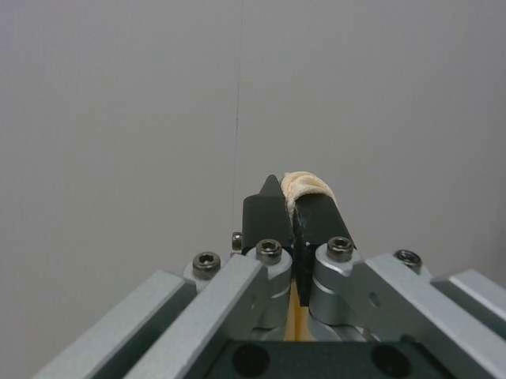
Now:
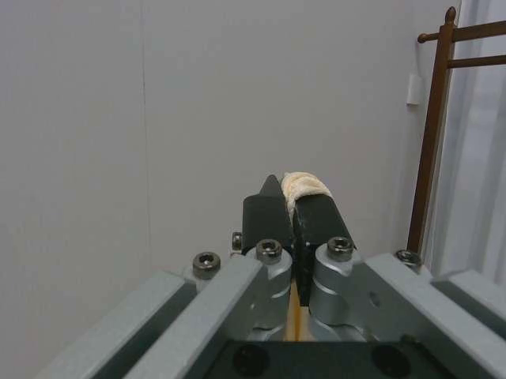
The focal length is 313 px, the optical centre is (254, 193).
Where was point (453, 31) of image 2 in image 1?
out of view
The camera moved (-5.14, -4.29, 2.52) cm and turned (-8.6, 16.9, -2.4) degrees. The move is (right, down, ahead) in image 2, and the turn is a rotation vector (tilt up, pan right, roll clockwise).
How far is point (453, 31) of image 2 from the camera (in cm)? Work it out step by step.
In image 1: out of view, so can't triangulate
Depth by eye ≈ 86.5 cm
